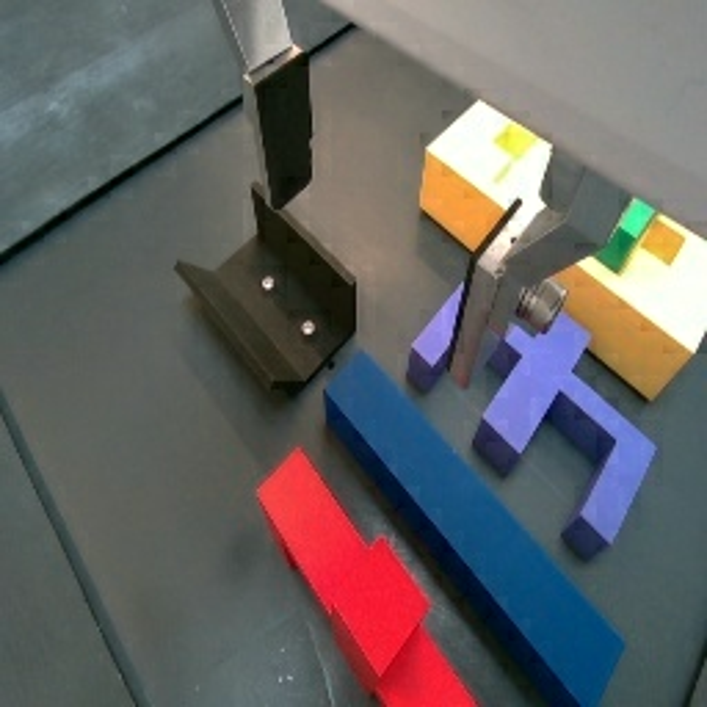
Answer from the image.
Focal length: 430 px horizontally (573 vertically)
**Question:** In terms of distance to the camera, which is greater: the spot at pixel <415, 680> or the black fixture at <272, 305>?
**Answer:** the black fixture at <272, 305>

**Question:** Ranking the spot at pixel <136, 459> and the spot at pixel <382, 658> by distance from the camera, which comes out farther?
**Answer:** the spot at pixel <136, 459>

**Question:** The spot at pixel <357, 390> — depth? (Unit: cm)
**Answer:** 29.4 centimeters

**Question:** At what distance from the camera does the spot at pixel <252, 247> appear? (Unit: cm)
**Answer:** 39.1 centimeters

**Question:** Compute the depth of the spot at pixel <103, 330> in camera coordinates. (Unit: cm)
**Answer:** 35.9 centimeters

